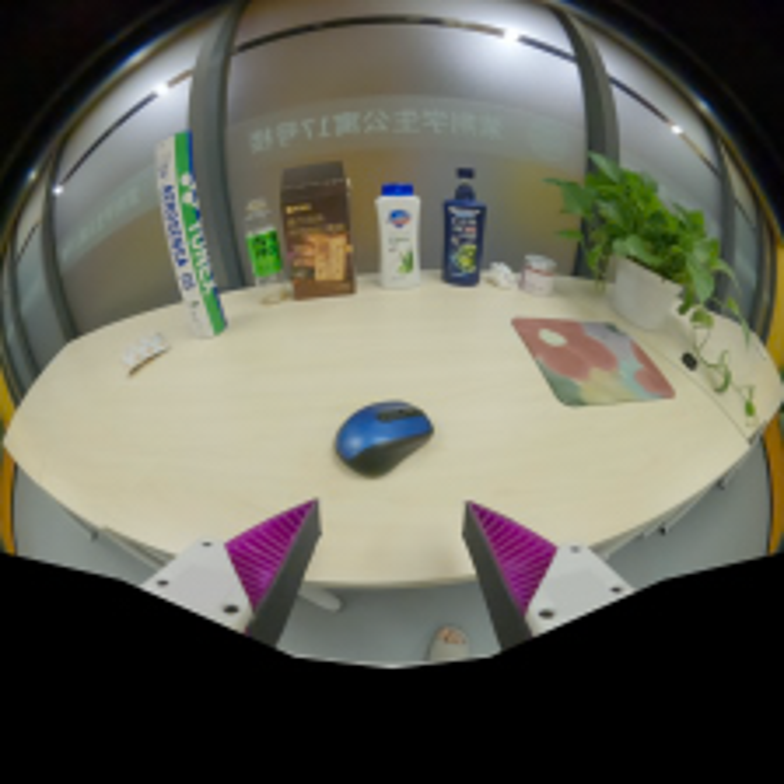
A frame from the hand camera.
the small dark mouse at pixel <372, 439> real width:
7.6 centimeters
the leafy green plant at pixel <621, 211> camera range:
34.0 centimeters
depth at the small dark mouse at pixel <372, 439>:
25.5 centimeters
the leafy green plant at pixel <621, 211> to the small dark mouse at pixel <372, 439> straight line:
55.1 centimeters
